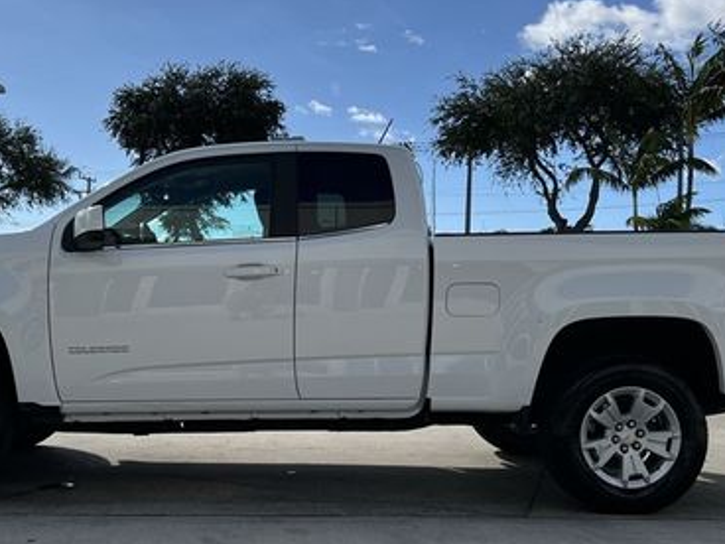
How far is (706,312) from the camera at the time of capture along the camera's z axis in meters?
5.06

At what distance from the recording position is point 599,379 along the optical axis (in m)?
5.02

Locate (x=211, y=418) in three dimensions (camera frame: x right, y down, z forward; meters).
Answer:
(-0.90, 0.87, 4.93)

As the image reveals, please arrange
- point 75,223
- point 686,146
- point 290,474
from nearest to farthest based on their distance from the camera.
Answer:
1. point 75,223
2. point 290,474
3. point 686,146

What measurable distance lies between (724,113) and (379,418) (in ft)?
65.2

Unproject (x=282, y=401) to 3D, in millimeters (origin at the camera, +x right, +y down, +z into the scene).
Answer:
(-470, 756, 4904)

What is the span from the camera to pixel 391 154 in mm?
5289

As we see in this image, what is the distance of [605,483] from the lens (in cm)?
505

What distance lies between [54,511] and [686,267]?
399 cm

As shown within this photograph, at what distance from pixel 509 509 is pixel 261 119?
20509mm

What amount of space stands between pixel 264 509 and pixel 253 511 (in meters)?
0.08

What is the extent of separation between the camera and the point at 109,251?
4.83m

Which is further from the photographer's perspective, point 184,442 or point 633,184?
point 633,184

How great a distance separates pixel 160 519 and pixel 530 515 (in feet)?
7.18

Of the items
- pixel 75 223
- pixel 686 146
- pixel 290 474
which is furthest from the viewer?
pixel 686 146

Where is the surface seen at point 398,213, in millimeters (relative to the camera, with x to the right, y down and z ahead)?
(212, -348, 5083)

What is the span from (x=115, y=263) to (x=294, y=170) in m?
1.22

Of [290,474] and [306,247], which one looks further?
[290,474]

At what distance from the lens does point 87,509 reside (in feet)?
16.2

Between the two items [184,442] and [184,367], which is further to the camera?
[184,442]

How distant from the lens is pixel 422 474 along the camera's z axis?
6171 mm

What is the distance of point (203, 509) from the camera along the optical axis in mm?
5009

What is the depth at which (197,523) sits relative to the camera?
4.71 meters
